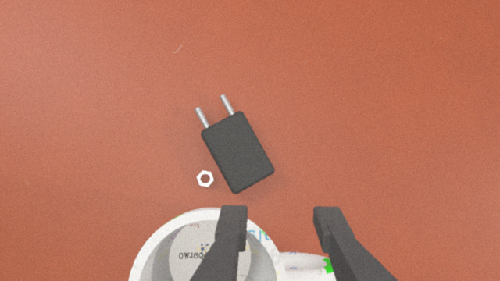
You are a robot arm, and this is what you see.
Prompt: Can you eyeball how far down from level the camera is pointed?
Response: 81 deg

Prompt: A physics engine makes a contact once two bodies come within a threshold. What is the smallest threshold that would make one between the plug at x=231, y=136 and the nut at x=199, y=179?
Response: 0.6 centimeters

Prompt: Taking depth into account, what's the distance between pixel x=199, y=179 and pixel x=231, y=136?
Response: 3.6 centimeters

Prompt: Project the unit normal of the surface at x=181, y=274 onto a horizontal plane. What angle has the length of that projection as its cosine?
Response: 90 deg

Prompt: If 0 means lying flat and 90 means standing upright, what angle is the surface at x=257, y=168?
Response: 0 deg

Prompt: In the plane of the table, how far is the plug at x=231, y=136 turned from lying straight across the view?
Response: 61 deg

